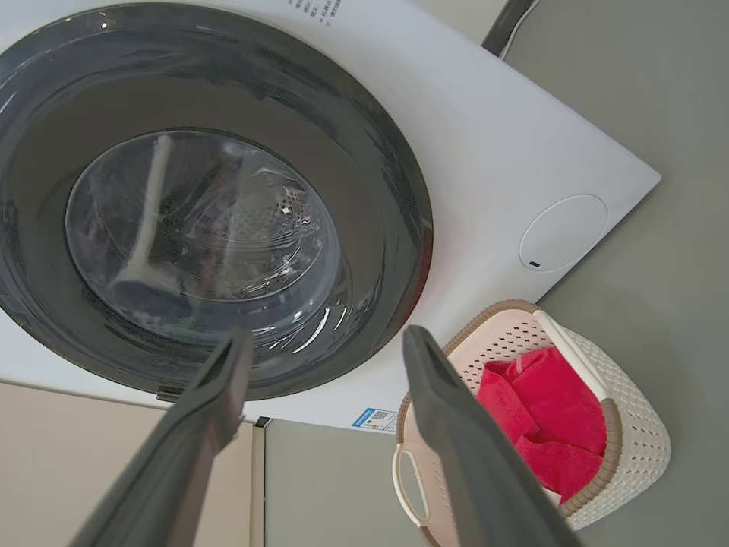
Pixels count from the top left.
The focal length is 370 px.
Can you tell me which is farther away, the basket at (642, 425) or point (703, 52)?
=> point (703, 52)
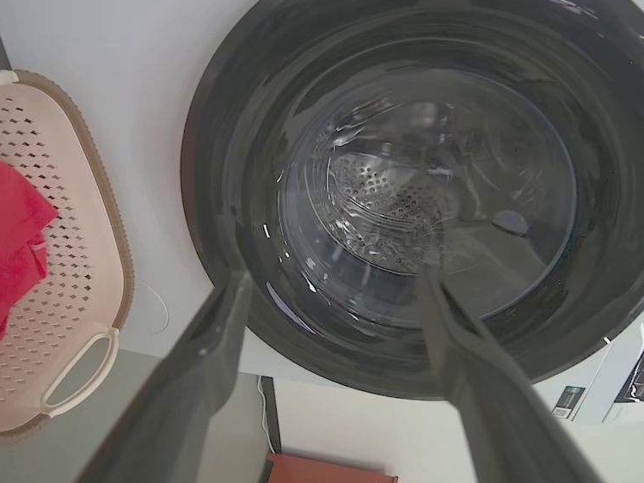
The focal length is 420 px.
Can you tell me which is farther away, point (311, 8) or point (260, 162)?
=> point (260, 162)
